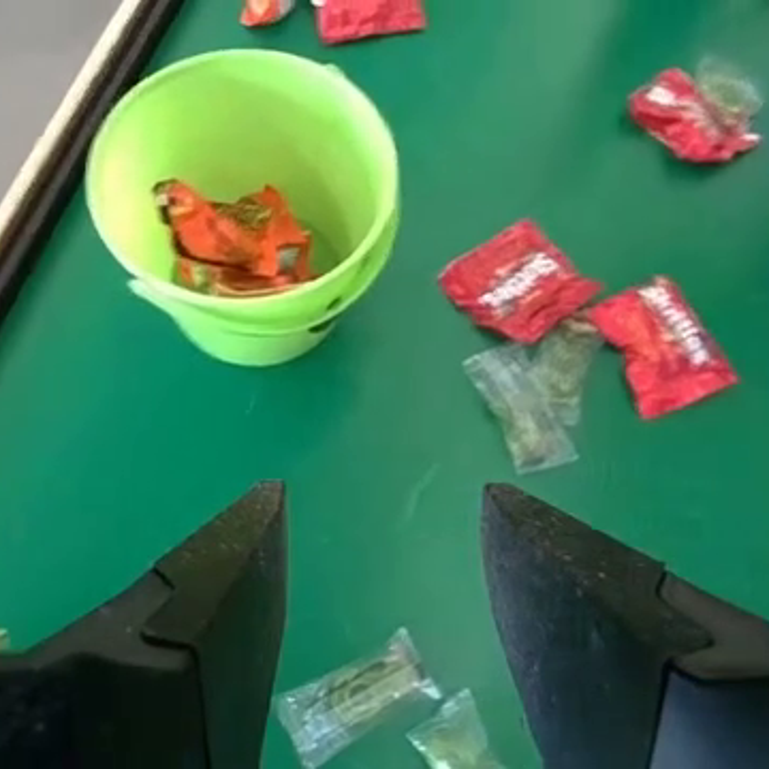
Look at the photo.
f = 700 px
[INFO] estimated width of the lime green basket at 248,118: 15.3 centimeters
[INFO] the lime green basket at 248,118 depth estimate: 38.5 centimeters
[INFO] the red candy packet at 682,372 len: 7.9 centimeters
